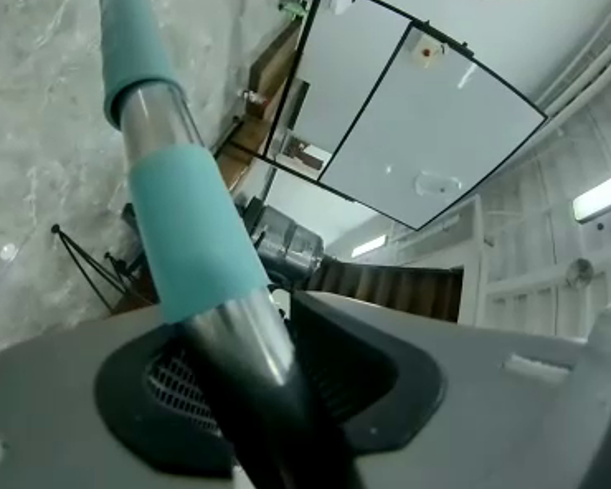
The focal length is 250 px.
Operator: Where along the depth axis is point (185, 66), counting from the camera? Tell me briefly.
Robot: About 0.79 meters.
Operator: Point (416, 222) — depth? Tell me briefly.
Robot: Close to 1.90 meters.
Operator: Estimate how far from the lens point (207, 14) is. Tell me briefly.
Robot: Point (207, 14) sits about 0.69 meters away.
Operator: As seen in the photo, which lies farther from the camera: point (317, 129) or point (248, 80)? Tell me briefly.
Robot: Point (317, 129) sits farther back.
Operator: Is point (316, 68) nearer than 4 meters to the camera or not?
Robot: Yes.
